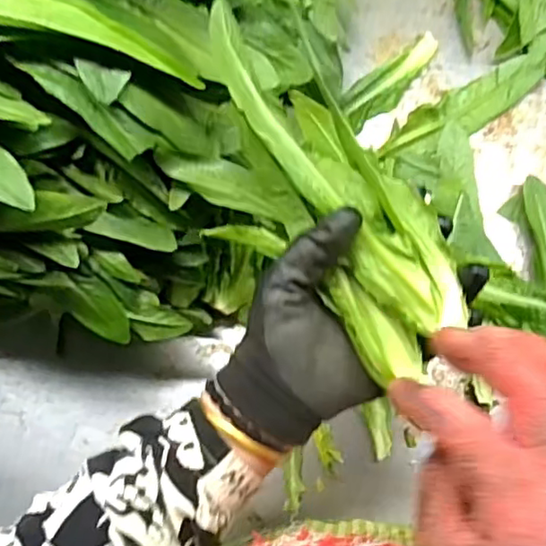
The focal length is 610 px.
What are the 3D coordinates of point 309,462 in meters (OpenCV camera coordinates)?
(0.031, 0.158, 0.488)

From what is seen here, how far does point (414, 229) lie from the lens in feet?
1.094

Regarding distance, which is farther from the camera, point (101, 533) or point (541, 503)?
point (101, 533)

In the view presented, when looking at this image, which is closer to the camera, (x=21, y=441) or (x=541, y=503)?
(x=541, y=503)

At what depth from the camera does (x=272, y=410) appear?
34.5 centimetres

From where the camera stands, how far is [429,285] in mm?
324

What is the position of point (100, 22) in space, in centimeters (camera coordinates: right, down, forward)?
(-9.0, -13.3, 37.7)

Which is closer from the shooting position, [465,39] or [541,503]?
[541,503]

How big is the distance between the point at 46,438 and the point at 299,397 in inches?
10.74

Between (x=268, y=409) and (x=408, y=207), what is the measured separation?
5.48 inches

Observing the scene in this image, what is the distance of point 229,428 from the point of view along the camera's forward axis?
0.345 metres

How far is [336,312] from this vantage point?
1.163 feet

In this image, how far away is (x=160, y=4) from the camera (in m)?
0.419

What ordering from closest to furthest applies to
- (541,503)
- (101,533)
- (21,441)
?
(541,503), (101,533), (21,441)

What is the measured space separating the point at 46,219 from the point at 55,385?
0.192m

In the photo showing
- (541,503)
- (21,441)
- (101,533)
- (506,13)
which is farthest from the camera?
(506,13)

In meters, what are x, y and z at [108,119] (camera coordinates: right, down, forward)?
(-0.091, -0.085, 0.389)

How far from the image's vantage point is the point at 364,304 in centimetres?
34.2

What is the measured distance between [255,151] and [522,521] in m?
0.241

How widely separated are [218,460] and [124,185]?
0.197 meters

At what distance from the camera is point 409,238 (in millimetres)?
332

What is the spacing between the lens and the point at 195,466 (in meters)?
0.337

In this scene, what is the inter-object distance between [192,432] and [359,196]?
16.4 centimetres
